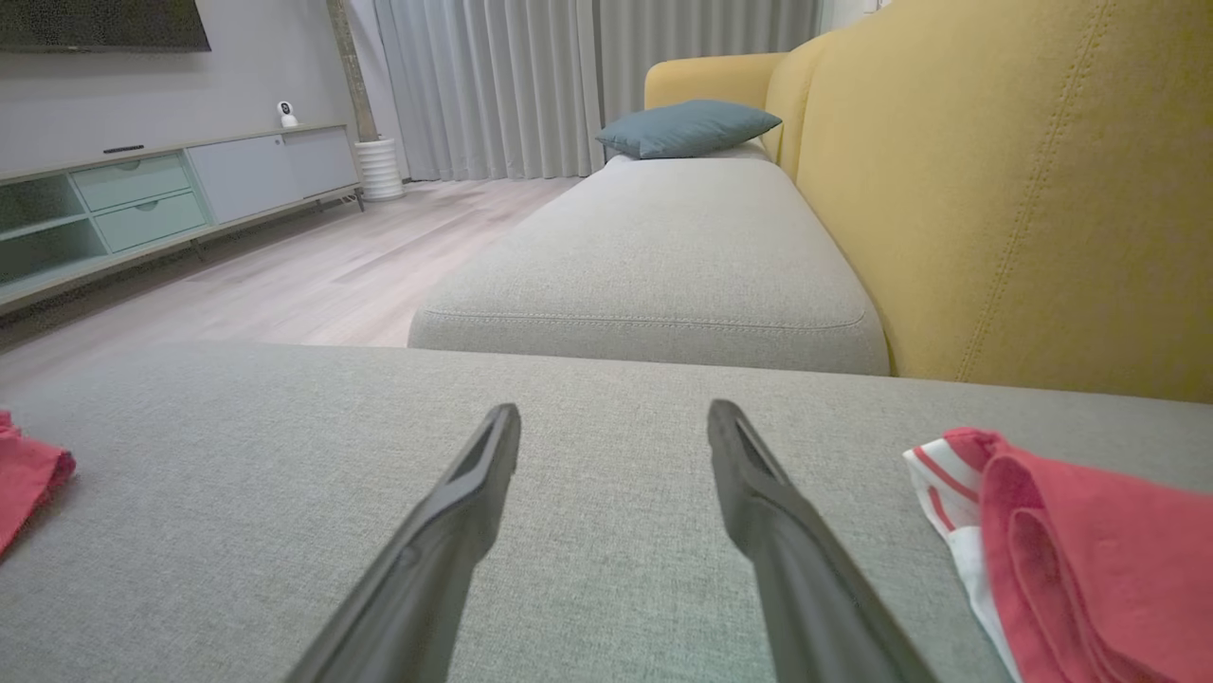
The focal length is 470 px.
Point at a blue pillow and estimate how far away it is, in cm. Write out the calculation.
Pixel: (701, 126)
Endpoints: (607, 146), (767, 112)
Size in the image = sqrt((767 - 607)^2 + (146 - 112)^2) = 164 px
Real size: about 52.7 cm
Depth = focal length * real size / size in the image = 470 * 52.7 / 164 = 151.0 cm
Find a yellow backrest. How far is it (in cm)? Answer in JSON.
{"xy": [1000, 172], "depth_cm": 34.4}
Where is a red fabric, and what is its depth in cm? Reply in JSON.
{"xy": [1096, 537], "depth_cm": 12.2}
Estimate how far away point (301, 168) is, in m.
2.388
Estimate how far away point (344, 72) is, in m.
2.929
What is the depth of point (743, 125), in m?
1.442
